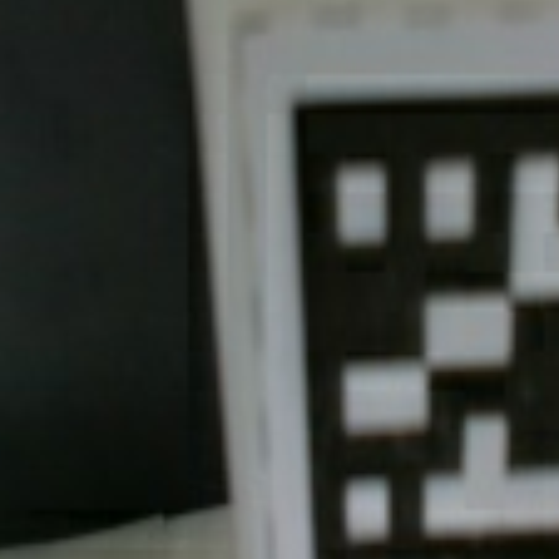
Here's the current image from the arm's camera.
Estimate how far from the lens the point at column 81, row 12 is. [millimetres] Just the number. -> 197
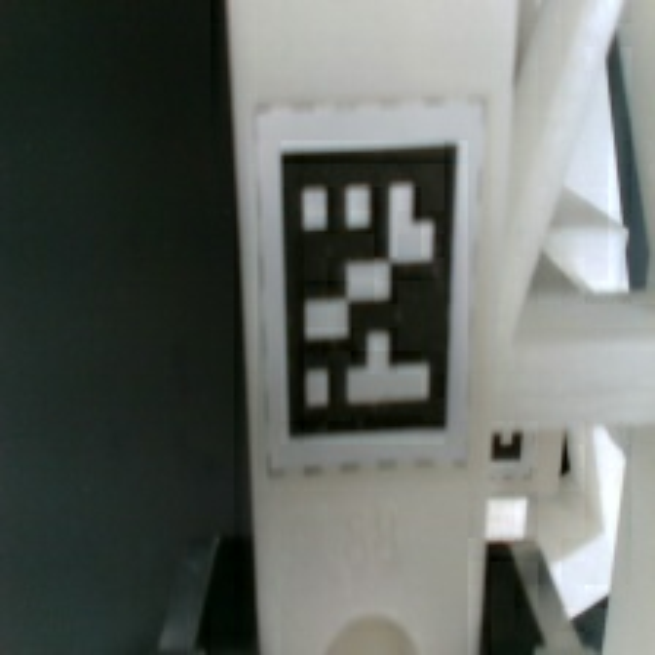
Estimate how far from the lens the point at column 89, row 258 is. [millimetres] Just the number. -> 204
